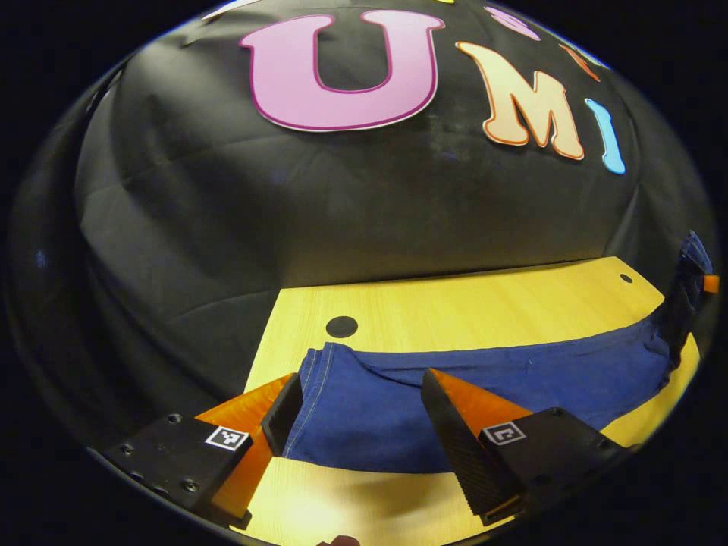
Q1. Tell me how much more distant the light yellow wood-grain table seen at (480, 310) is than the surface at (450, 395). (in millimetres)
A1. 308 mm

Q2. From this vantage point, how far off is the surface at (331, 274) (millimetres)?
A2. 464 mm

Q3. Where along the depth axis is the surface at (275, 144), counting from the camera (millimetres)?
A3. 309 mm

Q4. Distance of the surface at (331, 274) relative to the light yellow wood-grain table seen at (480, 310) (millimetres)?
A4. 294 mm

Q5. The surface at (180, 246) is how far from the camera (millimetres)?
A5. 358 mm

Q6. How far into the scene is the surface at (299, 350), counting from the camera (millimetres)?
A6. 349 mm

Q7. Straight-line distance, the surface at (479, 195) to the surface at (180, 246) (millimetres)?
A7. 562 mm

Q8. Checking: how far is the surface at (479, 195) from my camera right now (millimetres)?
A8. 382 mm

